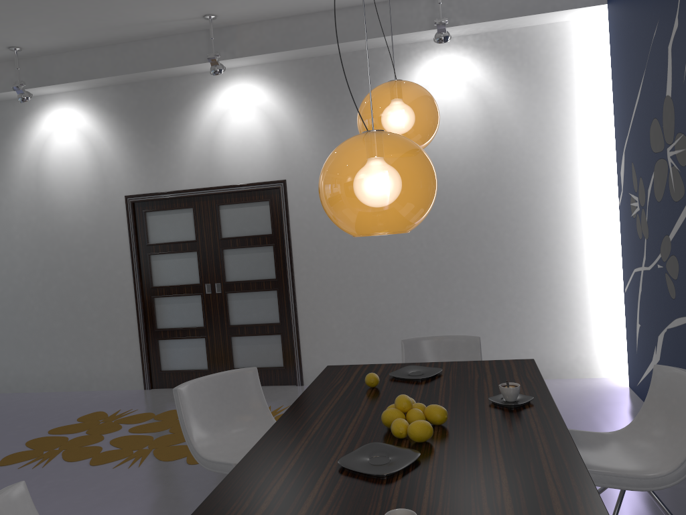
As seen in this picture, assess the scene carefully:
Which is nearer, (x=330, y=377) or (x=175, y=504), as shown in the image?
(x=330, y=377)

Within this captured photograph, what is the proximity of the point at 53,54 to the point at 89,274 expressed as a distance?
225cm

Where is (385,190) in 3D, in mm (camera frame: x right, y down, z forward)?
(116, -184, 1624)

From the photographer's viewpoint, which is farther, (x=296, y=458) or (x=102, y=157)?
(x=102, y=157)

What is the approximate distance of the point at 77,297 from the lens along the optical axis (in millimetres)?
6407

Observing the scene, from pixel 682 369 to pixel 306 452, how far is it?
1746 mm

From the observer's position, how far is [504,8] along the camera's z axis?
5.05 metres

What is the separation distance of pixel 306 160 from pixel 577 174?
2.51 metres

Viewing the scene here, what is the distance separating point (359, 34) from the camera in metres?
5.31

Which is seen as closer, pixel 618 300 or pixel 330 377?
pixel 330 377

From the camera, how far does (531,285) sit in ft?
17.9

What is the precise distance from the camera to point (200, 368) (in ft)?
20.4

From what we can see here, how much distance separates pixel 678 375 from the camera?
2.63 m

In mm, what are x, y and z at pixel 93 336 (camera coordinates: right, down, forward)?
(-2689, 855, 6402)

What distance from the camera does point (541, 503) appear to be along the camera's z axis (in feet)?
5.21

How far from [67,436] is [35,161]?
3079mm

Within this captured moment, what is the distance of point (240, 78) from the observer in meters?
5.87

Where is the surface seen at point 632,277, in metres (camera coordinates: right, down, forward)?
(2.30, 0.16, 4.71)

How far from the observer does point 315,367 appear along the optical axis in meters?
5.92

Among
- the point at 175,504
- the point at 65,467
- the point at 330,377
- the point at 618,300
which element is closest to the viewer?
the point at 330,377

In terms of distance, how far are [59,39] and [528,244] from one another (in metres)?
4.74

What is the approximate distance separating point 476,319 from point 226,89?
332 centimetres

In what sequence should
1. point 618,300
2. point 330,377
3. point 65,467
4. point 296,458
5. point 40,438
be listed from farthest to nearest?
point 618,300 → point 40,438 → point 65,467 → point 330,377 → point 296,458
